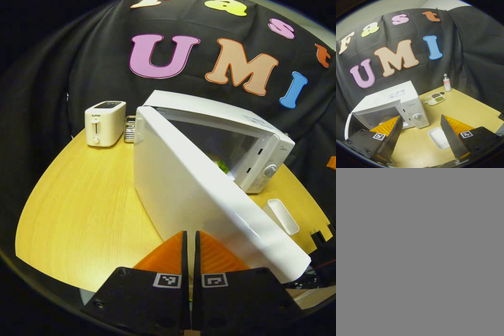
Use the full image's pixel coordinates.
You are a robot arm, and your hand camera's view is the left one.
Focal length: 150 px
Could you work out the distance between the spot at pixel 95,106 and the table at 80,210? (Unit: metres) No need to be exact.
Roughly 0.45 m
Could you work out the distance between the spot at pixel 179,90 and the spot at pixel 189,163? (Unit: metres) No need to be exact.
Roughly 0.63 m
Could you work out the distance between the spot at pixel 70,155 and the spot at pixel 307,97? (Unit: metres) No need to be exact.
Roughly 1.26 m
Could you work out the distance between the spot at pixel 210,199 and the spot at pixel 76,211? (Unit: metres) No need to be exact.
Roughly 0.33 m
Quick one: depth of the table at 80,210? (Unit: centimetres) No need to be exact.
Roughly 31 cm
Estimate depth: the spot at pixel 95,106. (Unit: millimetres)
Roughly 510 mm
